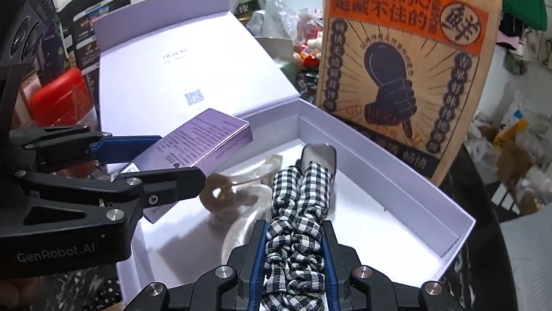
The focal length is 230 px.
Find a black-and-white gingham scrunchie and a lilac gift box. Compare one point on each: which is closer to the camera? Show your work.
Black-and-white gingham scrunchie: at (295, 287), depth ≈ 8.6 cm
Lilac gift box: at (405, 228), depth ≈ 19.0 cm
Depths: 8.6 < 19.0
Closer: black-and-white gingham scrunchie
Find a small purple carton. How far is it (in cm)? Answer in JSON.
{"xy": [210, 137], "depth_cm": 14.3}
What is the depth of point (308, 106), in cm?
25.2
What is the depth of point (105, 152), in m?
0.118
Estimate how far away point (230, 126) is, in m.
0.149
